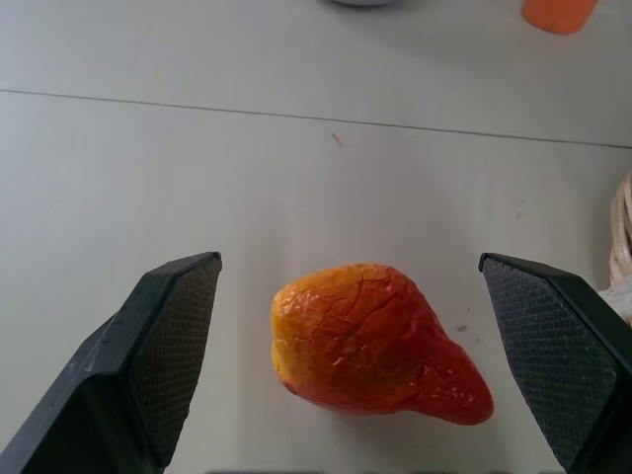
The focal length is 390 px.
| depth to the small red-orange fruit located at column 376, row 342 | 11.4cm. |
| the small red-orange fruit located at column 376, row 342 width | 6.0cm. |
